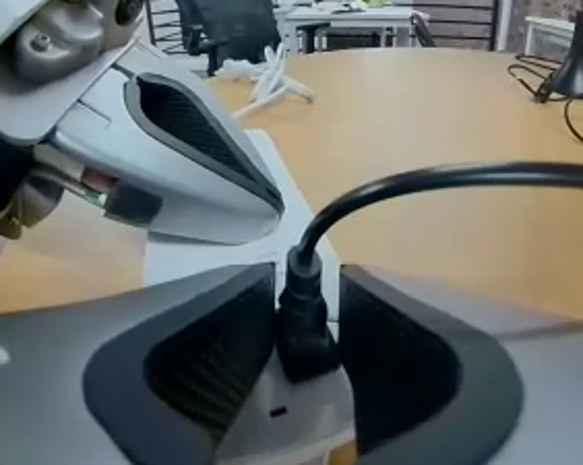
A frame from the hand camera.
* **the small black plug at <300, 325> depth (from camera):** 11.3 centimeters
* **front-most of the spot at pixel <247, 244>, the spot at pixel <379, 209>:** The spot at pixel <247, 244>
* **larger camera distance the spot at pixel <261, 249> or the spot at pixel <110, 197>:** The spot at pixel <261, 249>
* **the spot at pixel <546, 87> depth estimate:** 30.3 centimeters
